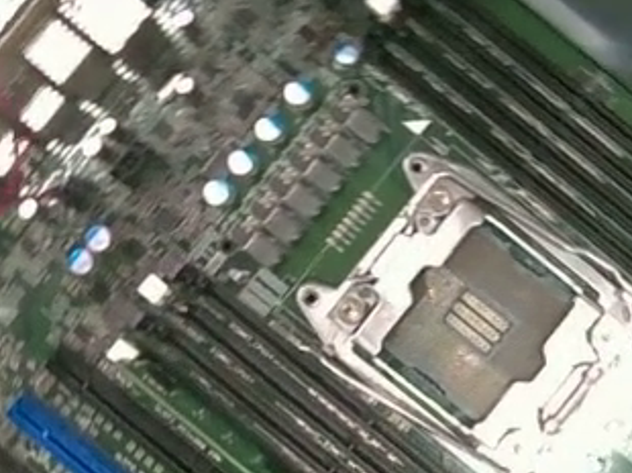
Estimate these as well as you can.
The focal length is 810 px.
If the goal is to get the empty processor socket nearer the photo's vertical midline, should I tap its right or left side?
Right
If the empty processor socket is the target, which direction of camera turn would correct the aim, right or left?
Right
